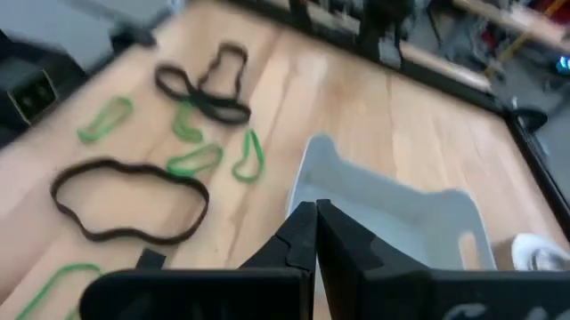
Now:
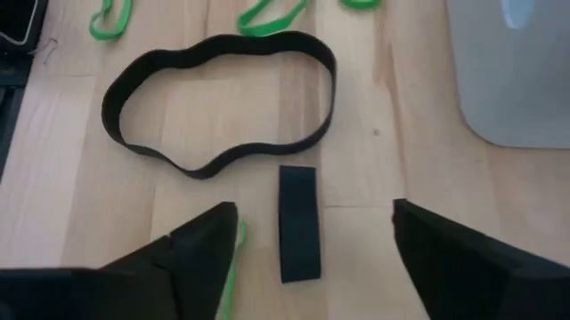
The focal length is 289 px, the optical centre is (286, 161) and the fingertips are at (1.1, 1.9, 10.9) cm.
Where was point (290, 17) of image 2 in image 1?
[198, 170]
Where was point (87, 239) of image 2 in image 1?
out of view
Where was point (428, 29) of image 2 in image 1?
[272, 205]
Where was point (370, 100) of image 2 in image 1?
[222, 231]
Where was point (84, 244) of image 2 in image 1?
out of view
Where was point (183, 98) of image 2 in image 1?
[109, 187]
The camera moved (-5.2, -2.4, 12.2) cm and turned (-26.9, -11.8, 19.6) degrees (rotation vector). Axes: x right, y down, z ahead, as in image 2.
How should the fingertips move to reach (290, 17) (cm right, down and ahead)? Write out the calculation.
Match in image 1: (198, 170)
Lens distortion: small
With the camera's turn undone = (198, 170) rotated by (26.9, 11.8, -19.6) degrees = (240, 52)
Shift in x = 240 - 290 = -50 px
Pixels from centre = 240 - 286 = -46 px
Depth = (focal length * move right - pixels from centre * move ahead) / shift = (289 * (-5.2) - (-46) * 12.2) / (-50) = (-1502.8 - (-561.2)) / (-50) = -941.6 / (-50) = 18.8 cm
Right of the camera = (x - centre x) * depth / focal length = (290 - 286) * 18.8 / 289 = 0.3 cm
Down from the camera = (y - centre y) * depth / focal length = (17 - 161) * 18.8 / 289 = -9.4 cm
From the fingertips = (right, down, depth) - fingertips = (0.3, -9.4, 18.8) - (1.1, 1.9, 10.9) = (-0.8, -11.3, 7.9) cm
Is that point where the fingertips would close? no
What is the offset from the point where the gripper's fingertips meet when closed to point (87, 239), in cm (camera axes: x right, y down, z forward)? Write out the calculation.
Match in image 1: out of view, so can't triangulate
Estimated depth ~ 15.7 cm
Right of the camera ~ -11.0 cm
Down from the camera ~ 4.3 cm
From the fingertips = (right, down, depth) - fingertips = (-11.0, 4.3, 15.7) - (1.1, 1.9, 10.9) = (-12.1, 2.4, 4.8) cm
Is that point where the fingertips would close? no
